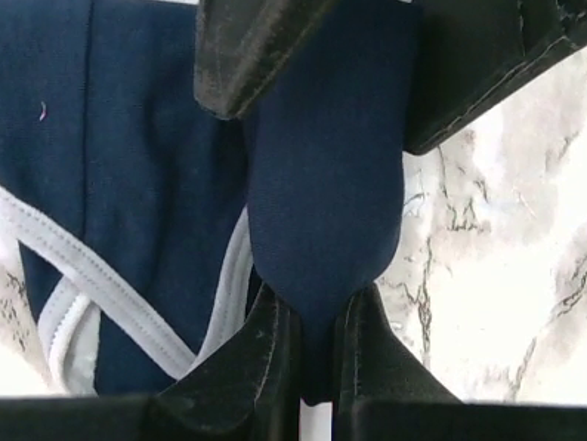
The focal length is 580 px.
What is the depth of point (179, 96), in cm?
13.6
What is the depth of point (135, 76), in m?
0.131
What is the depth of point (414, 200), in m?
0.168
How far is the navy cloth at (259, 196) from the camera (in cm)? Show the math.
True size: about 8.6 cm
Edges: (13, 194), (401, 198)
Size in the image = sqrt((401 - 13)^2 + (198 - 194)^2) = 388 px
Depth = focal length * true size / size in the image = 580 * 8.6 / 388 = 12.9 cm
